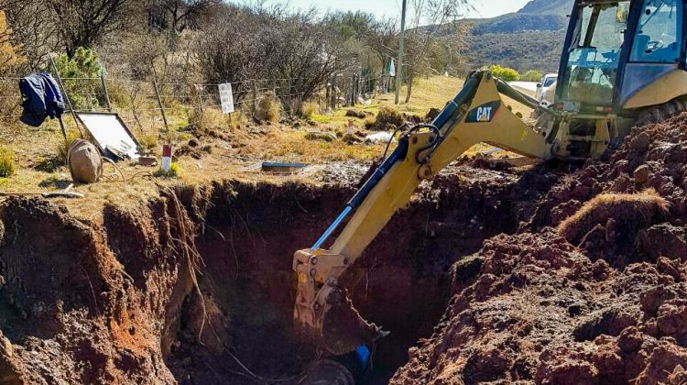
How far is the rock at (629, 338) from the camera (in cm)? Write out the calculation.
Edge pixels: (630, 326), (630, 353)
Actual span ≈ 16.4 cm
Span in pixels = 353 - 326 = 27 px
Focal length ≈ 630 px
Distance = focal length · actual span / span in pixels = 630 · 16.4 / 27 = 382.7 cm
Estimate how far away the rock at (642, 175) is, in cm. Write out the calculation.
Edge pixels: (641, 164), (641, 184)
Actual span ≈ 19.8 cm
Span in pixels = 184 - 164 = 20 px
Distance = focal length · actual span / span in pixels = 630 · 19.8 / 20 = 623.7 cm
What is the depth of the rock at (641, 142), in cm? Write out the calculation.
Edge pixels: (640, 132), (640, 152)
Actual span ≈ 22.2 cm
Span in pixels = 152 - 132 = 20 px
Distance = focal length · actual span / span in pixels = 630 · 22.2 / 20 = 699.3 cm
